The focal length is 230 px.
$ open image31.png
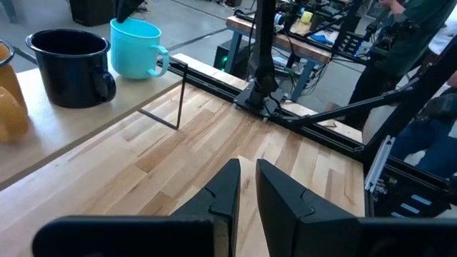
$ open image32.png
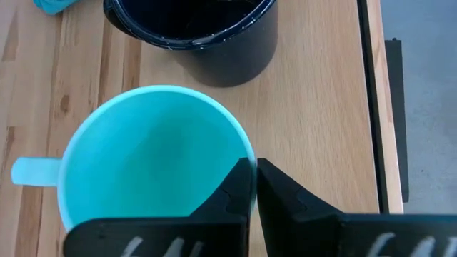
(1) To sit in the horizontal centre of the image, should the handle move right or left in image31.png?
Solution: right
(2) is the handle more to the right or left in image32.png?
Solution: left
